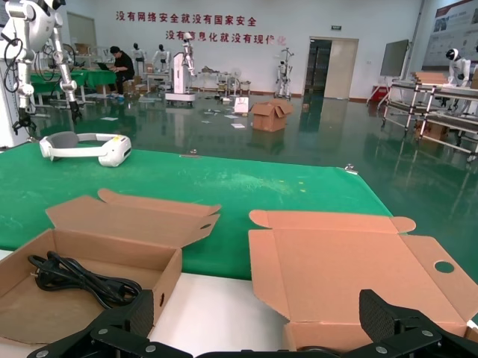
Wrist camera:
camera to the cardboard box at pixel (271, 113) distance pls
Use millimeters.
4019 mm.
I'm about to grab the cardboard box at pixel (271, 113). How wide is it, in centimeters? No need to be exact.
53 cm.
